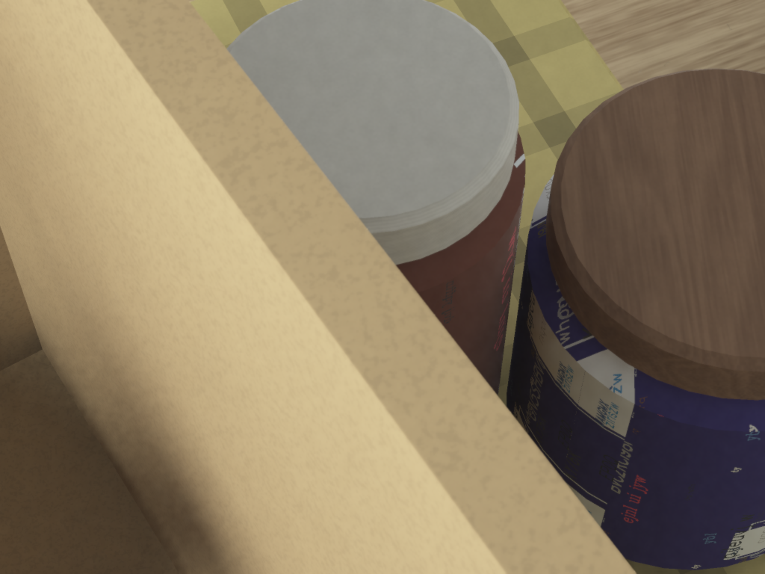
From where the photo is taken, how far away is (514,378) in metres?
0.375

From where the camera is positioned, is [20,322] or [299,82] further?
[20,322]

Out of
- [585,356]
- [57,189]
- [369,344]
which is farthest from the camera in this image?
[585,356]

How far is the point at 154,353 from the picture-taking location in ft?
0.849

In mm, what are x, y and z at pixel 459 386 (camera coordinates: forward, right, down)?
(155, 8, 10)

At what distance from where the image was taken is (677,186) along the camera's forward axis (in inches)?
12.81

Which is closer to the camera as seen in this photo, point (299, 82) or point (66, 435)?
point (299, 82)

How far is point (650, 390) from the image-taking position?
1.044ft

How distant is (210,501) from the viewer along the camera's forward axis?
28.0cm

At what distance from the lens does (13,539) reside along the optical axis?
1.250ft

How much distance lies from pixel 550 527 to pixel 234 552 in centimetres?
14.6

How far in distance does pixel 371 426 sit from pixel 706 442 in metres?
0.175

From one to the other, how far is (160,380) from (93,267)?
0.024m

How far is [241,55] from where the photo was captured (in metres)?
0.304

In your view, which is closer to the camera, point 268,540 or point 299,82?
point 268,540

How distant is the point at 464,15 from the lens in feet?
1.579

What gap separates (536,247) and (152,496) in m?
0.102

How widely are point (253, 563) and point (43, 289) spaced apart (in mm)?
106

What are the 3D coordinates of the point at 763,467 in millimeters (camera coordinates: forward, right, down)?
(331, 80, 38)

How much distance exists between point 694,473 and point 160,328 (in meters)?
0.140

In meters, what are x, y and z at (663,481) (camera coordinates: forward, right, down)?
(0.339, 0.061, 0.042)

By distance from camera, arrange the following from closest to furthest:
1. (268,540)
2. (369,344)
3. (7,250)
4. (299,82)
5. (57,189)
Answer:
1. (369,344)
2. (268,540)
3. (57,189)
4. (299,82)
5. (7,250)

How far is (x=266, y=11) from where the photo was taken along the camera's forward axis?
48.2cm
